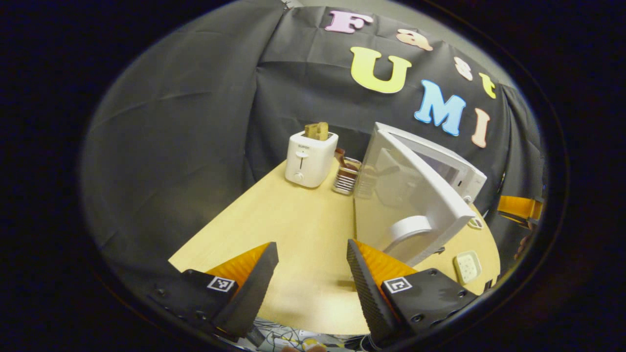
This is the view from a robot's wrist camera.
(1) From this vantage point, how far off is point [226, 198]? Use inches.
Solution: 33 in
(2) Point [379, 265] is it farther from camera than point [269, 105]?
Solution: no
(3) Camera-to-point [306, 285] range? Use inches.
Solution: 10 in
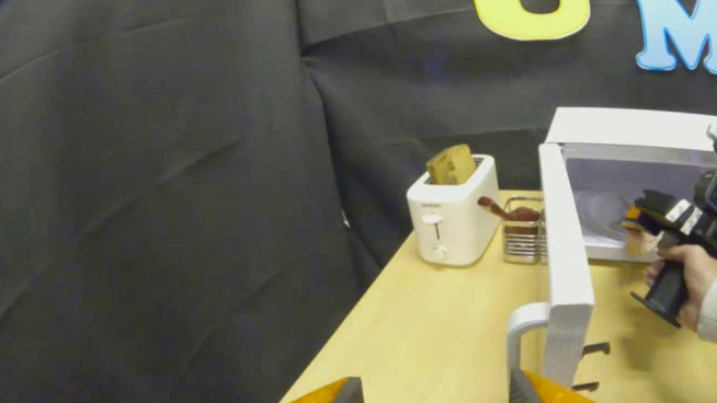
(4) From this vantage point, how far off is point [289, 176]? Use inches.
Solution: 38 in
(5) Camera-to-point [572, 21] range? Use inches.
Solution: 26 in
